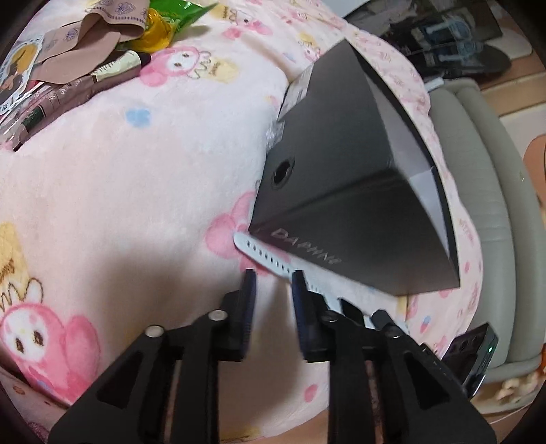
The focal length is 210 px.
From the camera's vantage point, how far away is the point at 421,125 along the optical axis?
1.675 ft

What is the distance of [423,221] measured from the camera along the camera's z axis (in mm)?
96

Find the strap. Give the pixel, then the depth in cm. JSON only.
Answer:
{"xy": [263, 254], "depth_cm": 14.3}

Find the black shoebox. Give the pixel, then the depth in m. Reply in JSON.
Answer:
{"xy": [345, 191], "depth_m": 0.088}

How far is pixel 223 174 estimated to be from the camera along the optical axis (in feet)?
0.467

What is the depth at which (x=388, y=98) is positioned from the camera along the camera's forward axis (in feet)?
0.754

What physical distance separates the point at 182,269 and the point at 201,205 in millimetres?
42

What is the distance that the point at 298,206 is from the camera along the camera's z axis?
0.107 meters

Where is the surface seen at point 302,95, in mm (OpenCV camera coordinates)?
(30, -120, 169)

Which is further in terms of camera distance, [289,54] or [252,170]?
[289,54]

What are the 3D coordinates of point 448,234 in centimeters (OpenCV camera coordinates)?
(27.9, 1.8, 24.0)

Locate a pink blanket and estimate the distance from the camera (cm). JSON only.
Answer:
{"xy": [137, 191], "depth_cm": 10.5}

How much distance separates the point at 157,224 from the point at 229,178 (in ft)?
0.199

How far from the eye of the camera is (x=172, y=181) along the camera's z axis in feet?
0.392

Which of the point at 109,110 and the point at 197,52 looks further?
the point at 197,52

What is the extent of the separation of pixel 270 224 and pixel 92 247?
10.8 centimetres

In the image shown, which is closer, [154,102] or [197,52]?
[154,102]

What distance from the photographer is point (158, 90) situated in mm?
124

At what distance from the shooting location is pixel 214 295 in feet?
0.398

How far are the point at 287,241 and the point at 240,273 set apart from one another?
3.8 centimetres
